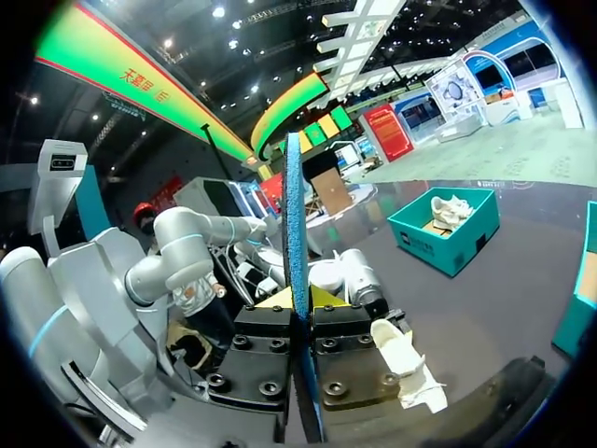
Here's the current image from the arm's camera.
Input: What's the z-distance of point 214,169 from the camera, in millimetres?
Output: 7229 mm
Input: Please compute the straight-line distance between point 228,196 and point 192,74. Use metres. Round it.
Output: 4.26 m
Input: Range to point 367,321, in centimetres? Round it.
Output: 7 cm
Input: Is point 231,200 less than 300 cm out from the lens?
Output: No
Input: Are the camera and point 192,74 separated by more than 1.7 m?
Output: Yes
